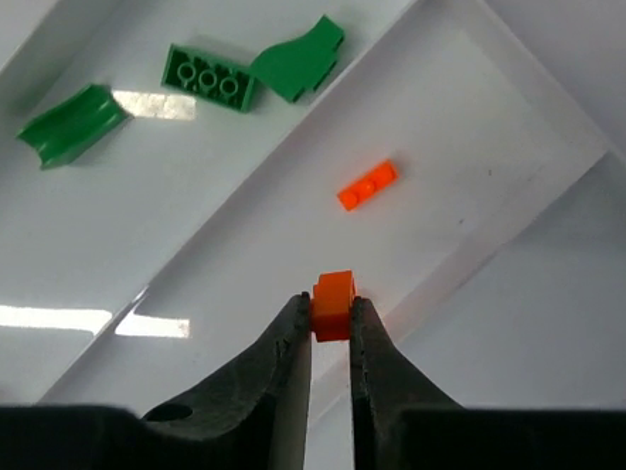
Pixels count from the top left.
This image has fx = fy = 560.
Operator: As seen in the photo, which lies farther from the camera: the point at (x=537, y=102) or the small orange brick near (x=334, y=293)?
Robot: point at (x=537, y=102)
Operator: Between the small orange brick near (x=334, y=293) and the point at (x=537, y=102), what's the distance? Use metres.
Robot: 0.116
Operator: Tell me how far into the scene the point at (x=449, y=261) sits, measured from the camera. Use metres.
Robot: 0.220
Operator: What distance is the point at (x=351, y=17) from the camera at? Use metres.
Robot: 0.205
